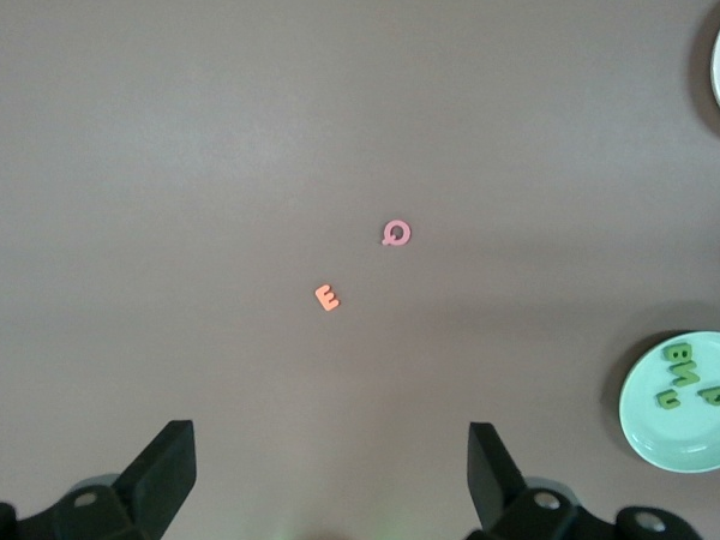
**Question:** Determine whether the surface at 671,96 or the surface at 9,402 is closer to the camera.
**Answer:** surface at 671,96

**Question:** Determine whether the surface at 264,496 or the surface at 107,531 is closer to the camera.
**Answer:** surface at 107,531

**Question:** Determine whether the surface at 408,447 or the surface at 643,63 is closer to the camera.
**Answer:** surface at 643,63

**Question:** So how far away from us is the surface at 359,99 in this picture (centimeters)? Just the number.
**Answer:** 57.5

